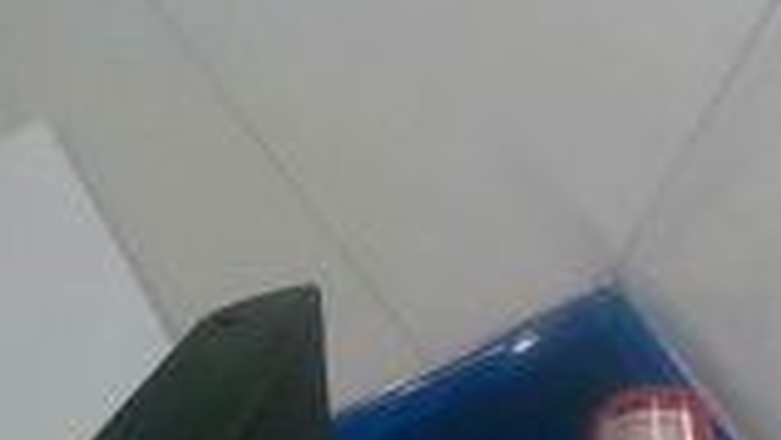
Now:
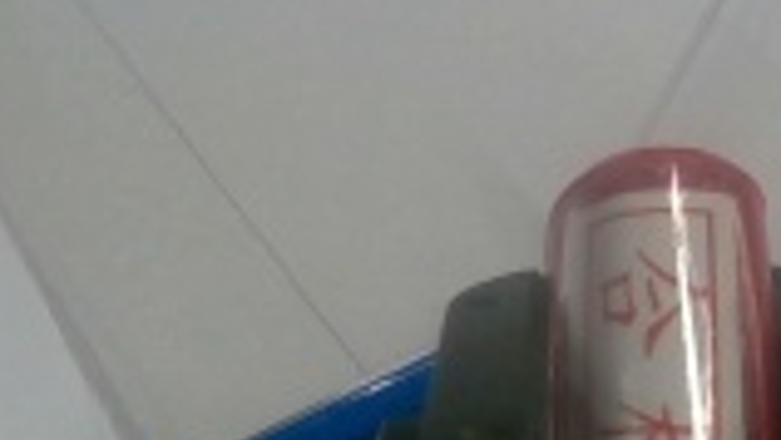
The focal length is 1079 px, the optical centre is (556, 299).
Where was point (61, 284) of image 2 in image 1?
[155, 276]
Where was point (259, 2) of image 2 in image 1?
[329, 21]
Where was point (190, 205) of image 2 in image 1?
[269, 206]
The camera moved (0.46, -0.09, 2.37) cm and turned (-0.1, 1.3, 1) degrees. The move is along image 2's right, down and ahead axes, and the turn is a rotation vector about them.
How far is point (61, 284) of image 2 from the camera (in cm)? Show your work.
Match in image 1: (155, 276)
Lens distortion: small
With the camera's turn undone = (155, 276) rotated by (0.1, -1.3, -1) degrees = (127, 281)
Shift in x = 127 − 61 = 66 px
Pixels from centre = 127 − 556 = -429 px
Depth = (focal length × move right − pixels from centre × move ahead) / shift = (1079 × 0.46 − (-429) × 2.37) / 66 = (496.34 − (-1016.73)) / 66 = 1513.07 / 66 = 22.9 cm
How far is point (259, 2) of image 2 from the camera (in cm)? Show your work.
Match in image 1: (329, 21)
Lens distortion: small
With the camera's turn undone = (329, 21) rotated by (0.1, -1.3, -1) degrees = (298, 22)
Shift in x = 298 − 259 = 39 px
Pixels from centre = 298 − 556 = -258 px
Depth = (focal length × move right − pixels from centre × move ahead) / shift = (1079 × 0.46 − (-258) × 2.37) / 39 = (496.34 − (-611.46)) / 39 = 1107.8 / 39 = 28.4 cm
